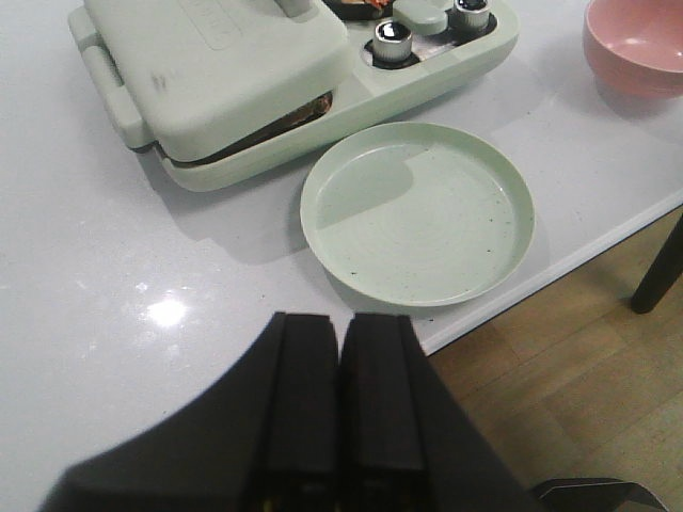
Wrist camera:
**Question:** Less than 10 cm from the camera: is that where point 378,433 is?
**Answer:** Yes.

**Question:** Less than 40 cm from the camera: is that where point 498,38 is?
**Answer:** No.

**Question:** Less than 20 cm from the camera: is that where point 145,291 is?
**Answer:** No.

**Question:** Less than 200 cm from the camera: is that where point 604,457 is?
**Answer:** Yes.

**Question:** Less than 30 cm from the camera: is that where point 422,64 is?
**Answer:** No.

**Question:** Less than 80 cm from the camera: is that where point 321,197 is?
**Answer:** Yes.

